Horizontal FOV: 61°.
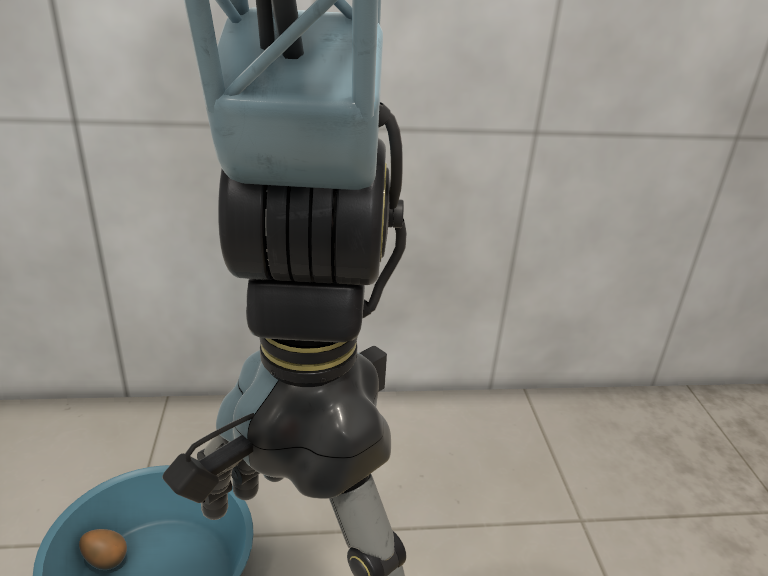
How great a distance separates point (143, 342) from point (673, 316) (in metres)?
0.86

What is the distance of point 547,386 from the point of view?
1.14 m

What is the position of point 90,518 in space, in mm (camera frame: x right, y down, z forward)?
(-358, 281, 798)

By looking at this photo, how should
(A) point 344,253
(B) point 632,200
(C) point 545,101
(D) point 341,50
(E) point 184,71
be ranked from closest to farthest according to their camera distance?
1. (D) point 341,50
2. (A) point 344,253
3. (E) point 184,71
4. (C) point 545,101
5. (B) point 632,200

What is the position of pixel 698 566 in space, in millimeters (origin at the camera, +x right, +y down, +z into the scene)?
(406, 360, 844)

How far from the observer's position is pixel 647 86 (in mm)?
877

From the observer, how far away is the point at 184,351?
1.02 meters

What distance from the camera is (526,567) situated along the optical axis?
0.83m

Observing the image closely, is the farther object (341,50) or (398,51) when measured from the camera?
(398,51)

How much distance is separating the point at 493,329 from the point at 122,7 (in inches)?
27.26

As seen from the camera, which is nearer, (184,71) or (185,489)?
(185,489)

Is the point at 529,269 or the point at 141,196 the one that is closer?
the point at 141,196

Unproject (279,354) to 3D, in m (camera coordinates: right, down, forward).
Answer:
(-0.060, 0.038, 0.375)

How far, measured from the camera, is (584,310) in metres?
1.06

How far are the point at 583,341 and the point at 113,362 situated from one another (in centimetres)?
76.1

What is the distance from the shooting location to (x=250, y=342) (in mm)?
1028

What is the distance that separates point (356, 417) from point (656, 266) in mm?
788

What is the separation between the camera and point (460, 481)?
3.102 ft

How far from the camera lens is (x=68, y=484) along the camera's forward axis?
0.90 m

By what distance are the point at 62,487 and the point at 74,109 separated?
50.6cm

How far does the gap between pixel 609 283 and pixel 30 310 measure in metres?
0.88

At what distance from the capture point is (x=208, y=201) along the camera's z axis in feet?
2.95

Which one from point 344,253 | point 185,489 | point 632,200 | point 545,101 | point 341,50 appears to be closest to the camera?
point 341,50
